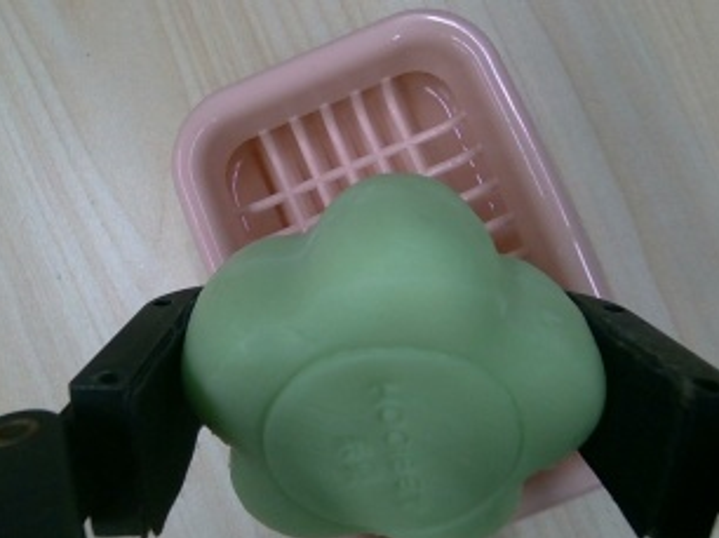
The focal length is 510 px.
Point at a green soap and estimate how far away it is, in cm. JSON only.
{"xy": [395, 381], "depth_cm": 6.3}
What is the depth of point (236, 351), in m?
0.07
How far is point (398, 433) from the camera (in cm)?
6.5
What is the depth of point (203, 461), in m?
0.15
